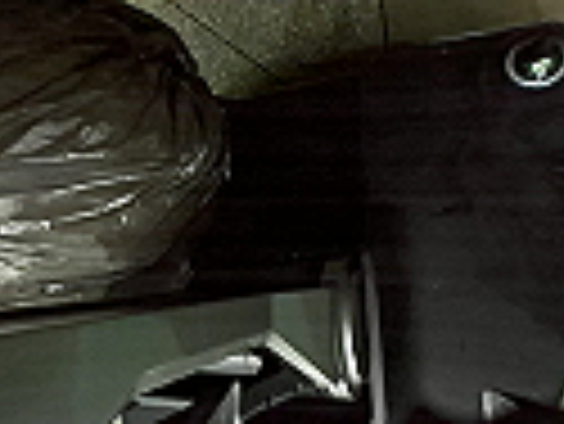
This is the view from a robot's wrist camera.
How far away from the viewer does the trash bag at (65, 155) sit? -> 25.9 cm
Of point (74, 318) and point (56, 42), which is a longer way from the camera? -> point (56, 42)
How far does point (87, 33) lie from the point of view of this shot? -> 27.5 cm
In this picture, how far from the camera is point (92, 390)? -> 13.8 cm
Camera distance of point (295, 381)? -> 26.8 cm
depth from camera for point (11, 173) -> 25.1 cm
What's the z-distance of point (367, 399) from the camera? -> 33.2 cm
